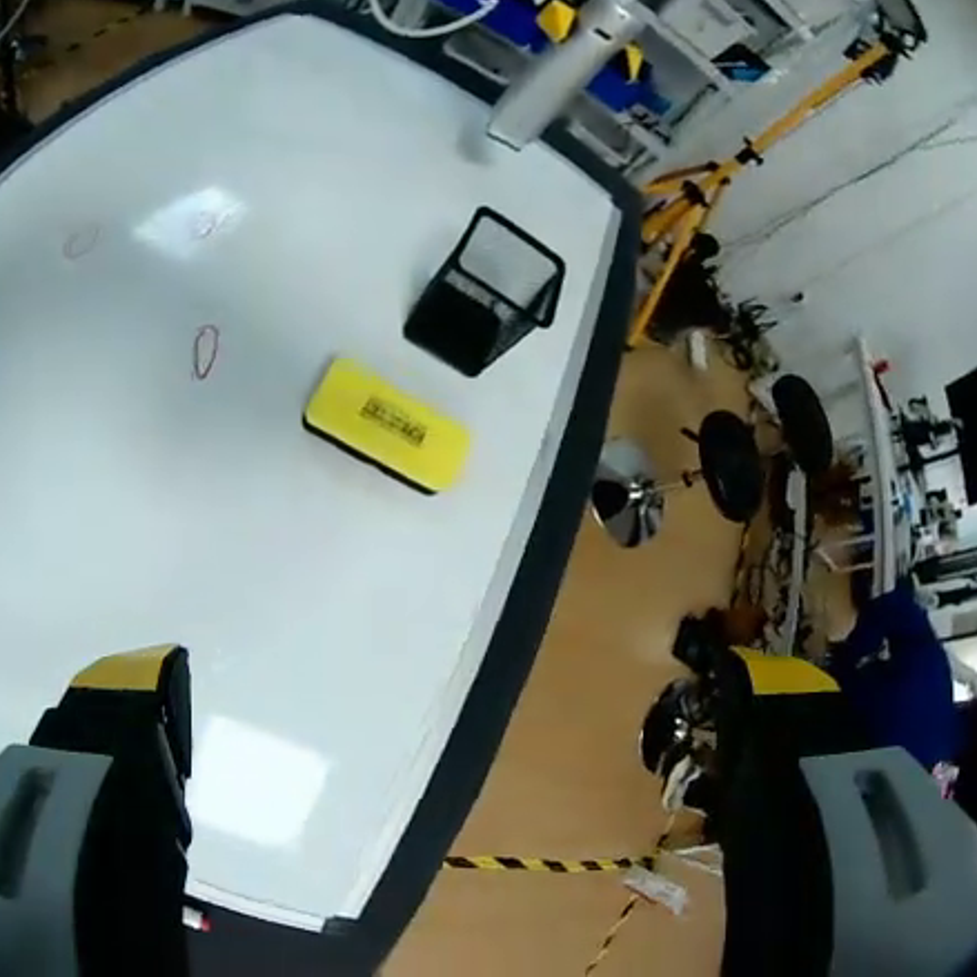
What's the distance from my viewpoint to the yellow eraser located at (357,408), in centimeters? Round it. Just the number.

30

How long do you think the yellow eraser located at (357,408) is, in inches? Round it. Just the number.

4

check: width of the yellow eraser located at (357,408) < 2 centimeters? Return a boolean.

False

